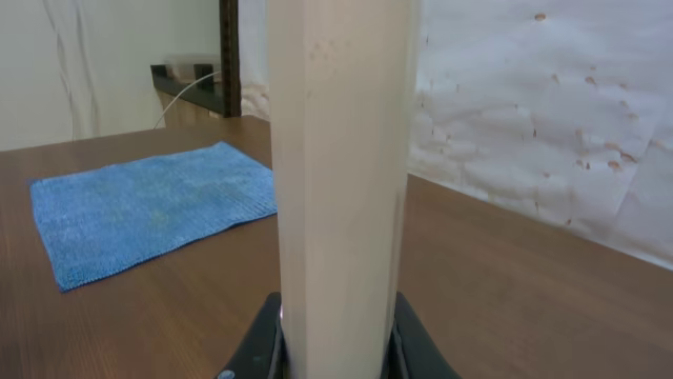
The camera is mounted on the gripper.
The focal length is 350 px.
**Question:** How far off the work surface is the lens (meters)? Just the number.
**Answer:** 0.227

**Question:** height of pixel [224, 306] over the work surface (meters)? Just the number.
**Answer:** 0.000

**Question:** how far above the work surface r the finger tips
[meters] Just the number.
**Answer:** 0.156

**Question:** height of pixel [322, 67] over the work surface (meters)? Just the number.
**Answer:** 0.221

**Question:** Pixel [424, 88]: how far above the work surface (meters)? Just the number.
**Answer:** 0.140

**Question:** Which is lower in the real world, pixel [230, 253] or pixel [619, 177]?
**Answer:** pixel [230, 253]

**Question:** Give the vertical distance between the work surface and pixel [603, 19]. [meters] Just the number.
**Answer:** 0.241

